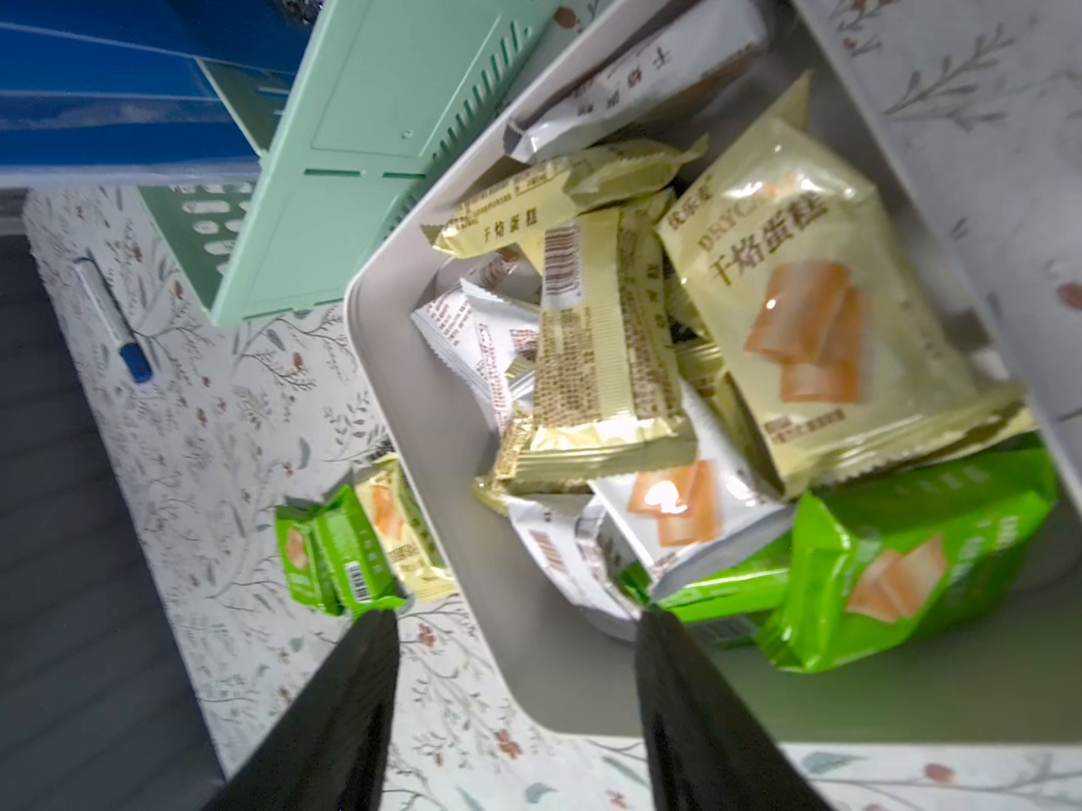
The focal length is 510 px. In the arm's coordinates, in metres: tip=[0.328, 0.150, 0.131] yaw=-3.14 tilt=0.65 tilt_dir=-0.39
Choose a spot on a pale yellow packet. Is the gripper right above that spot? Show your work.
Pale yellow packet: at (607, 173)
Where the gripper would land: (673, 469)
Gap right in the picture ≈ -0.020 m
Gap up in the picture ≈ 0.082 m
Picture right, in the arm's axes = (cos(yaw), sin(yaw)) = (cos(-3.14), sin(-3.14)) = (-1.000, -0.002)
Picture up, in the arm's axes = (-sin(yaw), cos(yaw)) = (0.002, -1.000)
Move = gap right × picture right + gap up × picture up = -0.020 × (-1.000, -0.002) + 0.082 × (0.002, -1.000) = (0.020, -0.082) m
New position = tip + move = (0.328, 0.150) + (0.020, -0.082) = (0.348, 0.068) m
Distance to move = √(0.020² + (-0.082)²) = 0.084 m
Lined up (within 0.02 m)? 0.084 ≥ 0.02, so no
